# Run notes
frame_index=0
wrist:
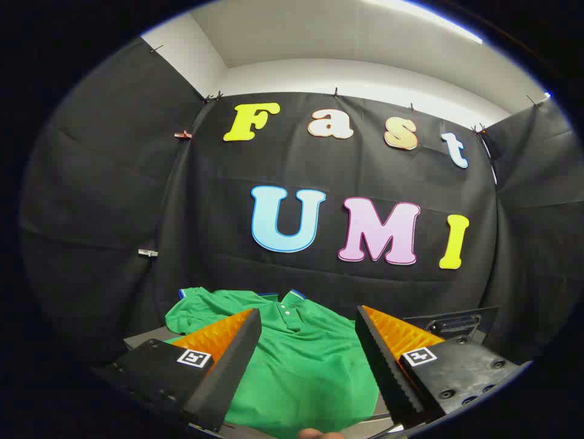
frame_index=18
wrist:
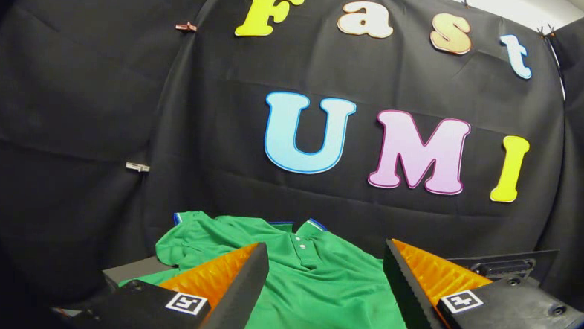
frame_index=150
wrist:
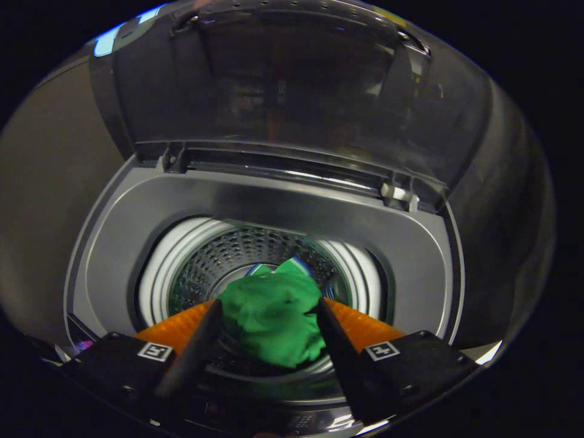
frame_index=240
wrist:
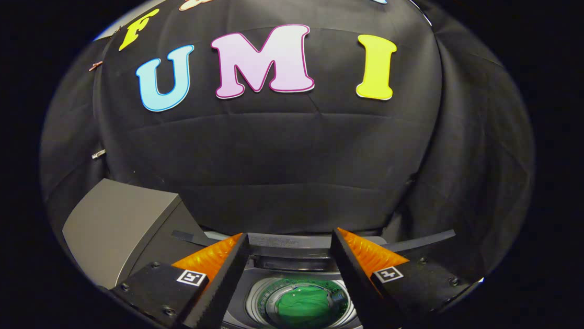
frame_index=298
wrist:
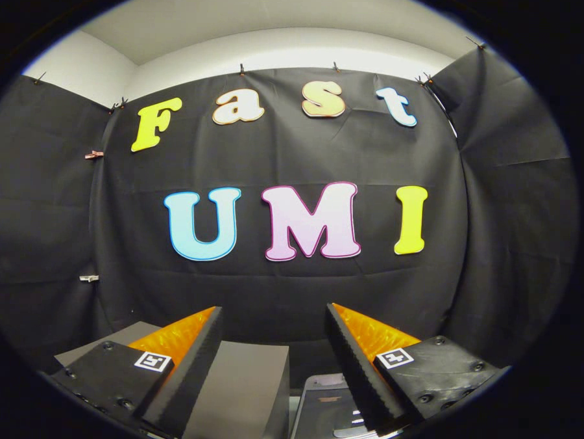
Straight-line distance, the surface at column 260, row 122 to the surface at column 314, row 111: 10.0 in.
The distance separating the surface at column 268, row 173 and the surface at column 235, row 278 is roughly 19.2 in.
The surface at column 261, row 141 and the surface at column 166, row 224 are 22.3 in apart.
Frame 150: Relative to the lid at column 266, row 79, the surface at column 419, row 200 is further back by 2.7 in.
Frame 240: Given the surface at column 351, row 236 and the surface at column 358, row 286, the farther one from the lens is the surface at column 351, row 236.
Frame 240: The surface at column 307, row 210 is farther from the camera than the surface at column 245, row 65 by 14.2 in.
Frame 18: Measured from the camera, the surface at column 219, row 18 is 38.3 in away.
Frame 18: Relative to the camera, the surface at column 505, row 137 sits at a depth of 27.8 in.
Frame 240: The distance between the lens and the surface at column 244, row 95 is 21.9 in.
